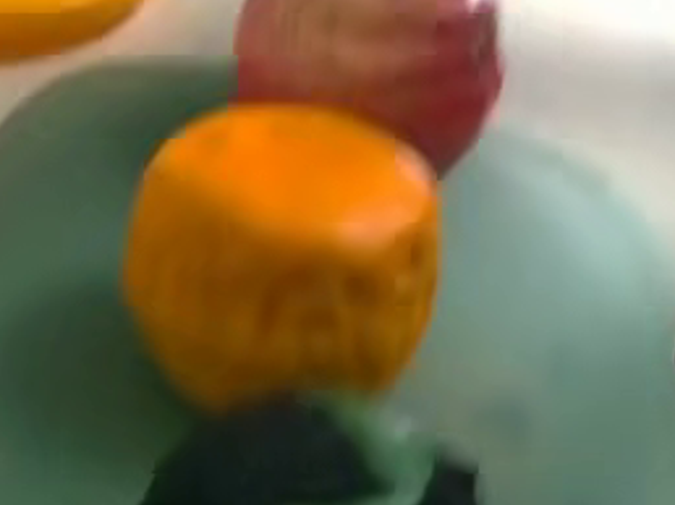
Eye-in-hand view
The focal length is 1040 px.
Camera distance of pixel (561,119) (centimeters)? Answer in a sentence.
Measured from the camera, pixel (561,119) is 39.9 centimeters away.

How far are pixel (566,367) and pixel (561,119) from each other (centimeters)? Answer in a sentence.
Taking depth into account, pixel (566,367) and pixel (561,119) are 15.4 centimeters apart.

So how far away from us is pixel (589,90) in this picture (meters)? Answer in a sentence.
The distance from the camera to pixel (589,90) is 0.430 meters.

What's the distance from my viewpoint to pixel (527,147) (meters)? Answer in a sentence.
The z-distance from the camera to pixel (527,147) is 0.368 meters.

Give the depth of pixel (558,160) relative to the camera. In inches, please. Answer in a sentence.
Seen from the camera, pixel (558,160) lies at a depth of 14.3 inches.

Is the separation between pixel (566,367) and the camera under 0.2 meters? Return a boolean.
False

